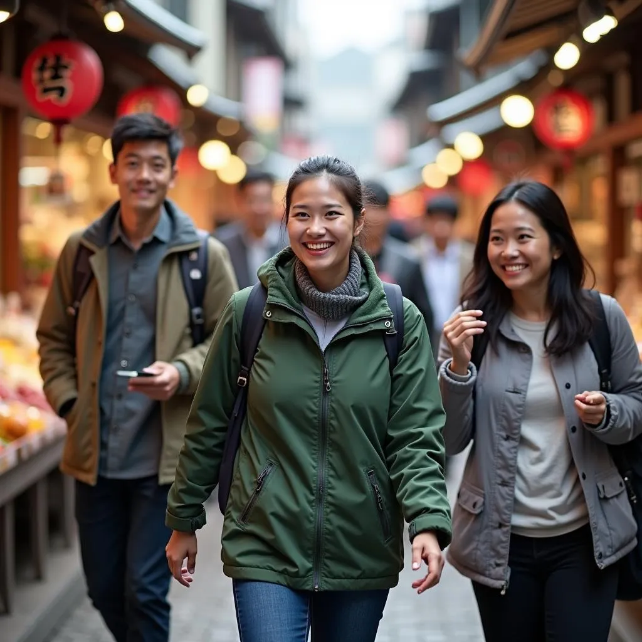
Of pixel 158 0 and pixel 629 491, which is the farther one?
pixel 158 0

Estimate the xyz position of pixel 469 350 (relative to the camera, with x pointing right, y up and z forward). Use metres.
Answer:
(0.52, -0.10, 3.58)

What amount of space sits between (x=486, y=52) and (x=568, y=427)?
19.6ft

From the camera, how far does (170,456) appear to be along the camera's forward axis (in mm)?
4207

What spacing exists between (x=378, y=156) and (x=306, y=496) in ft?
201

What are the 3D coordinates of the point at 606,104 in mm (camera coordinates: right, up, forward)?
(3251, 2466, 11656)

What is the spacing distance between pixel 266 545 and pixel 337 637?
0.37 m

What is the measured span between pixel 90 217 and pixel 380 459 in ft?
34.4

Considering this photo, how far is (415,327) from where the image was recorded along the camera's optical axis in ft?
10.7

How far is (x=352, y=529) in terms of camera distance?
9.97 ft

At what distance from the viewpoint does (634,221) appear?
11188 millimetres

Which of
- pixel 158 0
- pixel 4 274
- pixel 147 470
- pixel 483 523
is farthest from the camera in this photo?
pixel 158 0

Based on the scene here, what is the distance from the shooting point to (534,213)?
3678mm

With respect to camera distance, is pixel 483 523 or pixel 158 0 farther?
pixel 158 0

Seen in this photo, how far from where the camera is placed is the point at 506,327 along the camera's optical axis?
373cm

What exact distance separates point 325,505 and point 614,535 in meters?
1.09

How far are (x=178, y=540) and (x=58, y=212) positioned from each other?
29.4 ft

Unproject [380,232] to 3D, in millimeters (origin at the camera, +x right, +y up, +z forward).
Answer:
(388, 581, 6707)

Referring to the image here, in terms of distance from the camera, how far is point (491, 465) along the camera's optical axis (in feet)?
11.7

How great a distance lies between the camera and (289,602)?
9.97 feet

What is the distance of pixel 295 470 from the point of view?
3059mm

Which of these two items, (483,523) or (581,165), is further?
(581,165)

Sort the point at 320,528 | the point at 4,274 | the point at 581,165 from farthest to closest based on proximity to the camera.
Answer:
the point at 581,165 → the point at 4,274 → the point at 320,528
